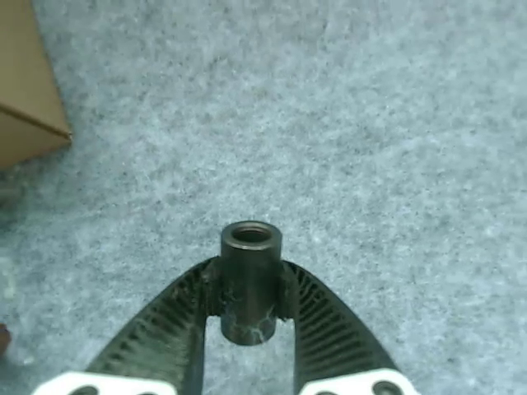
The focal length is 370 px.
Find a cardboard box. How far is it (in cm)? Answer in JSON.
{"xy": [24, 90], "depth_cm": 15.2}
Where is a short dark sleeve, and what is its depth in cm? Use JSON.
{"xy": [250, 250], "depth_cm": 10.6}
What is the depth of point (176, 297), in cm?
10.2
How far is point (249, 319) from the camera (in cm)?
11.3
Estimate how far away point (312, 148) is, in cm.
16.6
